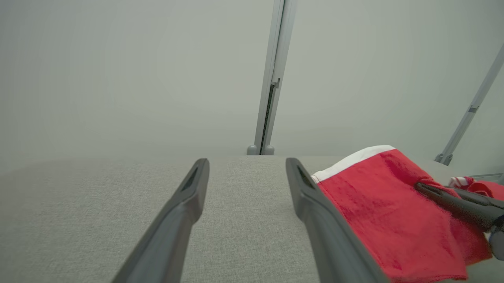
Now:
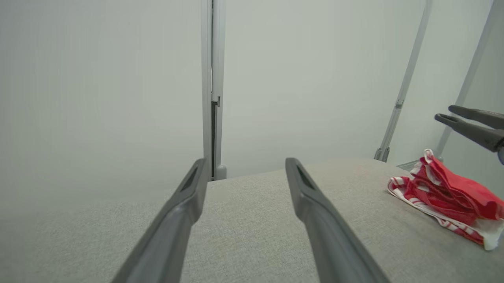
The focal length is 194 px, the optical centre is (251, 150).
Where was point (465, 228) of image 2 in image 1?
out of view
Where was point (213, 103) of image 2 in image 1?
[272, 86]
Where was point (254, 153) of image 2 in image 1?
[303, 139]
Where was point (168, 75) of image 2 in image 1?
[236, 53]
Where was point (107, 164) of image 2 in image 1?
[175, 129]
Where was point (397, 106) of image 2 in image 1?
[470, 110]
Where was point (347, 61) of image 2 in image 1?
[420, 53]
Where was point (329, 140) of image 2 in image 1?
[384, 136]
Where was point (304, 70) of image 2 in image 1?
[370, 58]
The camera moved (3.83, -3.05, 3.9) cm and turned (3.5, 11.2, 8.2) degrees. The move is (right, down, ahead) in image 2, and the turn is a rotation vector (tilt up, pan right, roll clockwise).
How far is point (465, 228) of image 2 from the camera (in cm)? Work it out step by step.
In image 1: out of view, so can't triangulate
Estimated depth ≈ 28.9 cm
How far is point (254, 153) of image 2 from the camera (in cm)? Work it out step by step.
In image 1: (303, 139)
Lens distortion: small
With the camera's turn undone = (303, 139) rotated by (-3.5, -11.2, -8.2) degrees = (263, 147)
Parallax in x = 263 - 254 = 9 px, too small to triangulate
Estimated depth ≈ 79.8 cm
